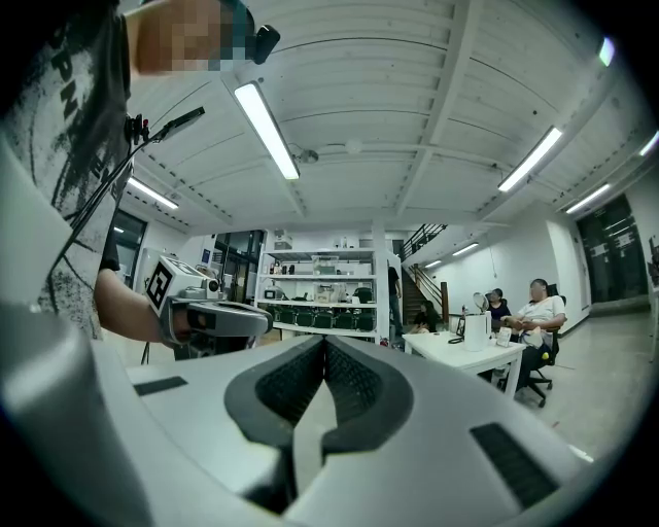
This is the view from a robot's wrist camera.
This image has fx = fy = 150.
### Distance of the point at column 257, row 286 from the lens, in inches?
approx. 96.9 inches

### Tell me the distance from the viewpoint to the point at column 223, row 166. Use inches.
approx. 73.5 inches

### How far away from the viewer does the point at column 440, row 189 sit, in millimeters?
approx. 2250 millimeters

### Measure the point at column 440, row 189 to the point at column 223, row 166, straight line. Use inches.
approx. 140.2 inches

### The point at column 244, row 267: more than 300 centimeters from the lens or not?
yes

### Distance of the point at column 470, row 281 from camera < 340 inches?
yes

